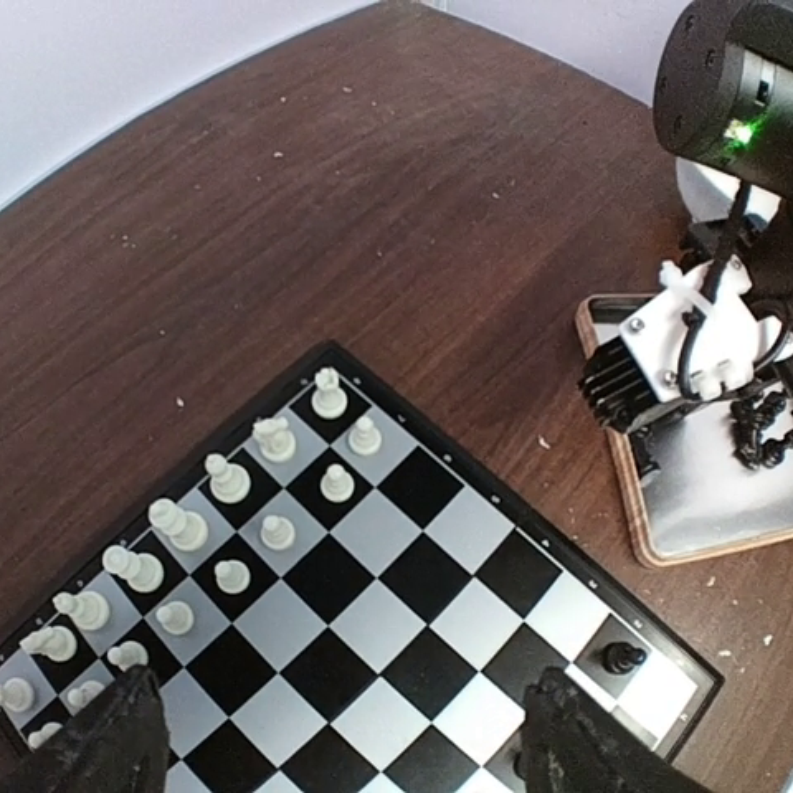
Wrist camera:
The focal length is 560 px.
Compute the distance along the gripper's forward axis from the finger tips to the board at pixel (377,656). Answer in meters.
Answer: Approx. 0.104 metres
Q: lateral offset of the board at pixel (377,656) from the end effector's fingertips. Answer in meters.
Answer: Right: 0.015 metres
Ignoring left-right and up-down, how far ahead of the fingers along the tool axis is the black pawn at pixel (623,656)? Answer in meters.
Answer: Approx. 0.090 metres
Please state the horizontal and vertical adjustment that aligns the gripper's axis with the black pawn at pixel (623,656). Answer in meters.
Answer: Right: 0.129 metres, down: 0.105 metres
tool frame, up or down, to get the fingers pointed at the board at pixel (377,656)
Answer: Down
